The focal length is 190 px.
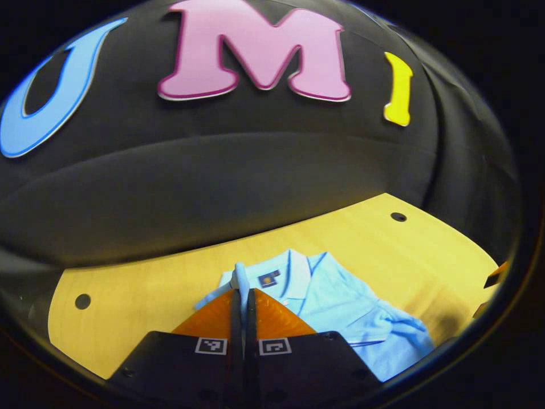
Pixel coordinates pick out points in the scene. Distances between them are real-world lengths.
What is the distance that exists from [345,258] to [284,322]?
27.6cm

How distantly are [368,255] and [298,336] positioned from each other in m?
0.32

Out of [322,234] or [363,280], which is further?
[322,234]

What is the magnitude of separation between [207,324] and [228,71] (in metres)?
0.33

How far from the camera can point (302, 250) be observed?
1.149 ft

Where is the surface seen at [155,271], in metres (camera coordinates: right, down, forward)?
(-0.223, 0.151, 0.280)

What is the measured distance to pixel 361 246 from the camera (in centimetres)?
34.6

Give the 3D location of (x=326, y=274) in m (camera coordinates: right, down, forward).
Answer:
(0.094, 0.130, 0.275)

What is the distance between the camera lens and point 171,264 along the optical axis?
12.00 inches

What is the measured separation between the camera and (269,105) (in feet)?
0.85

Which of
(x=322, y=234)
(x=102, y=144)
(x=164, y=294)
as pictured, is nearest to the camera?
(x=102, y=144)

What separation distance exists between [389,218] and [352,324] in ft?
1.20

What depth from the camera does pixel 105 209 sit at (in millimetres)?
202

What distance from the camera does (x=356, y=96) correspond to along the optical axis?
0.31m

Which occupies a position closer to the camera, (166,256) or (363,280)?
(363,280)

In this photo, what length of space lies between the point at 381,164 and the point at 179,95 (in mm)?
541

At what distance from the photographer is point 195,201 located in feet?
0.92

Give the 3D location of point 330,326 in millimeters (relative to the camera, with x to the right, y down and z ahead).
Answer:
(86, 180, 182)

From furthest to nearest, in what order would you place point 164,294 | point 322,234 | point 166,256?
point 322,234, point 166,256, point 164,294

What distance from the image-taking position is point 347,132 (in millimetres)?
354

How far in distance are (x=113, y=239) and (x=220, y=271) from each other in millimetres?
215

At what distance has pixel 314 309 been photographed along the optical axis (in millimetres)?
217

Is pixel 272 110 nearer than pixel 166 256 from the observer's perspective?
Yes
